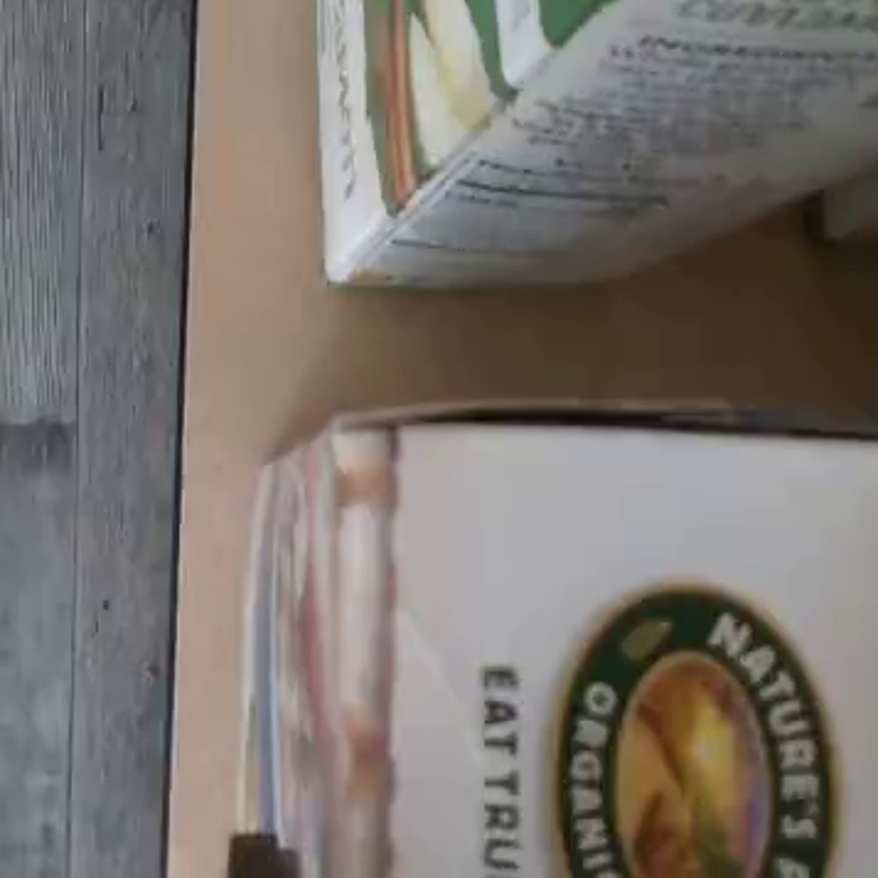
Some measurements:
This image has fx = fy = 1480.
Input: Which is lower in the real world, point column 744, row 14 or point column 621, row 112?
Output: Point column 621, row 112.
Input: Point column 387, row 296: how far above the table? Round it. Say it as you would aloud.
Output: Zero inches.
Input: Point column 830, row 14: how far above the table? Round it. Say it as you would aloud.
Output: Seven inches.
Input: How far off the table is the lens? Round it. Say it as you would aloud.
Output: Thirteen inches.
